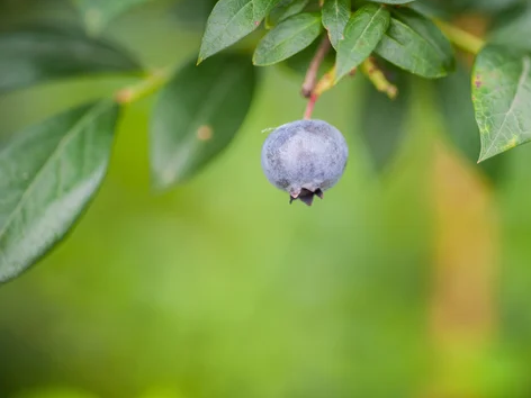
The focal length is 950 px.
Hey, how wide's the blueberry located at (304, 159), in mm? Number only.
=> 14
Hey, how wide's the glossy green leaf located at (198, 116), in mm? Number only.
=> 18
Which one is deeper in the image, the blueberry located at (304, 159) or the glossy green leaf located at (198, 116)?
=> glossy green leaf
